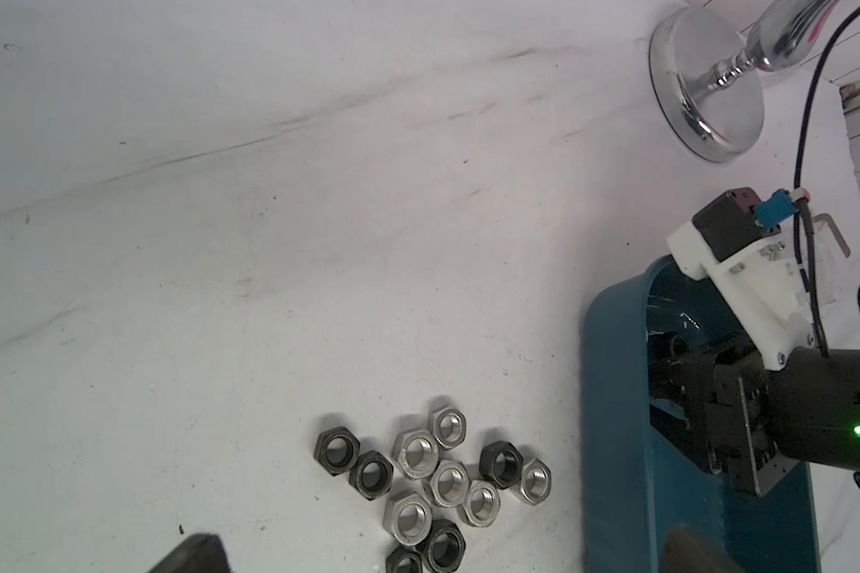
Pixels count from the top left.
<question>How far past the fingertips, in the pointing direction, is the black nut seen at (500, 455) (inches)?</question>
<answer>~6.0in</answer>
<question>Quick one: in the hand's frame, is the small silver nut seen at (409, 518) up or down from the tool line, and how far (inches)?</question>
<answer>5.4in down</answer>
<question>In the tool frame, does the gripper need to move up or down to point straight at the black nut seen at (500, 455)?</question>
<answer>down</answer>
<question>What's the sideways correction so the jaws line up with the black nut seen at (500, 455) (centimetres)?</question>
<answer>4.8cm right</answer>
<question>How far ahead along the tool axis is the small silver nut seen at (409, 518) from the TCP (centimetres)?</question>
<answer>~11.3cm</answer>
